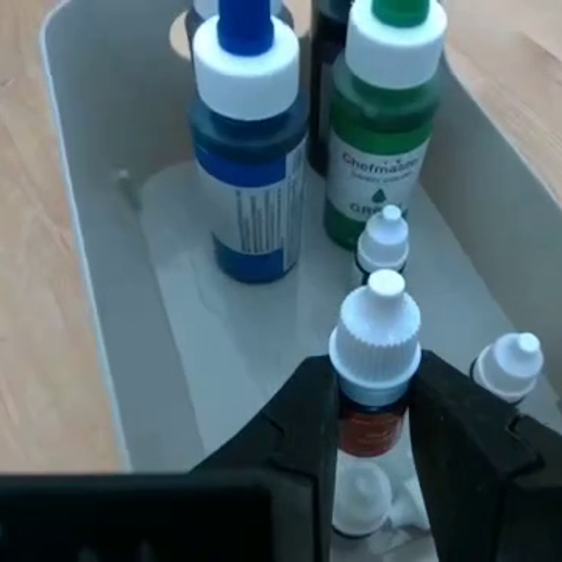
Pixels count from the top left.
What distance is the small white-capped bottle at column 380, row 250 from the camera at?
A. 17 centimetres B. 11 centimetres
A
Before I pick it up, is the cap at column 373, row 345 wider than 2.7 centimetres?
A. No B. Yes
A
